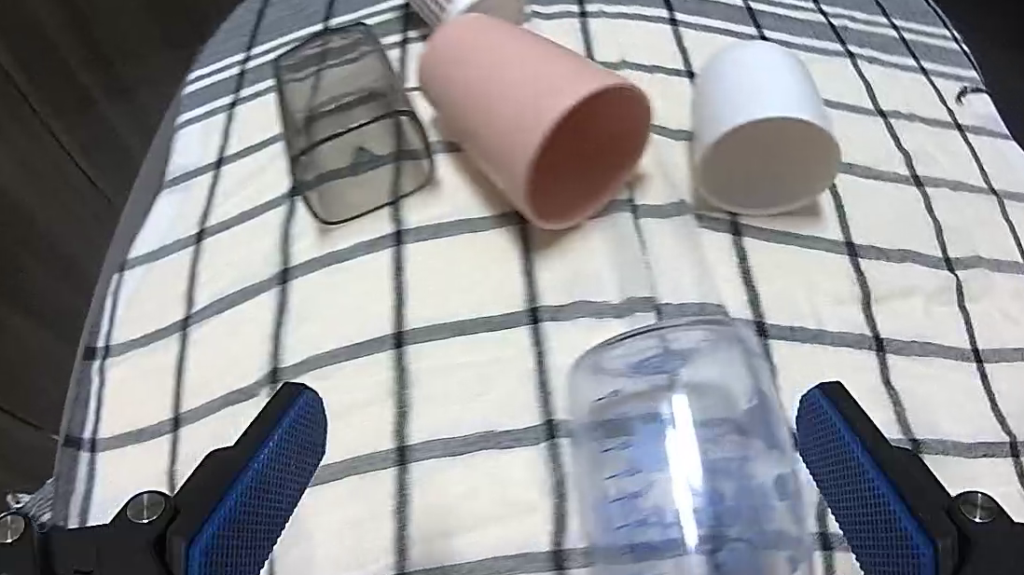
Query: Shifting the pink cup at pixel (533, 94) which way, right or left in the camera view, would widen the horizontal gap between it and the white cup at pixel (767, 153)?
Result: left
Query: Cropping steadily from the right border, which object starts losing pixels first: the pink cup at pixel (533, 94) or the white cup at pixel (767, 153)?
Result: the white cup
